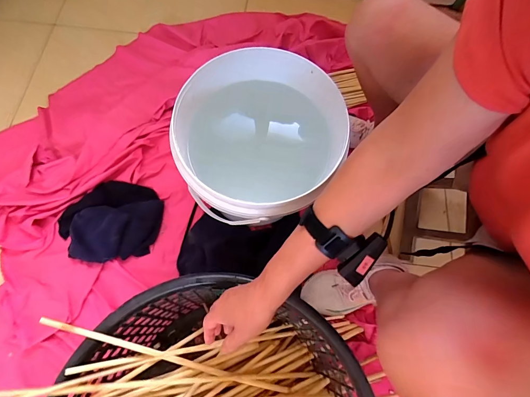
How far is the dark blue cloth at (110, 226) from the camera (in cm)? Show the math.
Edges: (58, 220), (162, 220)
Real span ≈ 24.9 cm
Span in the image = 162 − 58 = 104 px
Focal length ≈ 300 px
Depth = focal length × real span / span in the image = 300 × 24.9 / 104 = 71.8 cm
